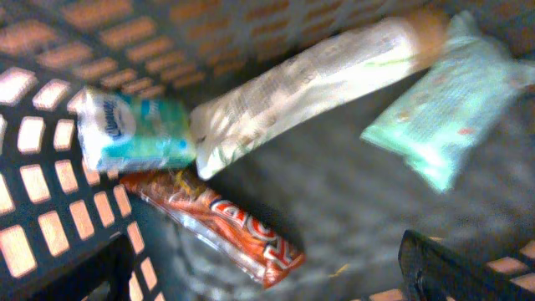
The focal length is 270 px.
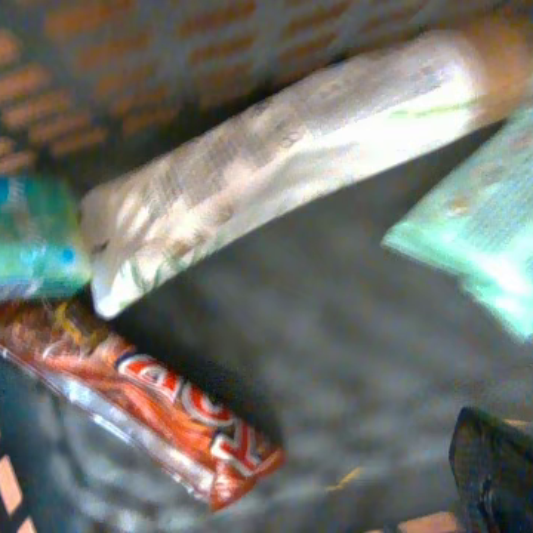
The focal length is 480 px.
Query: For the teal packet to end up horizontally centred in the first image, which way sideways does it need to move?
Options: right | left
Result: left
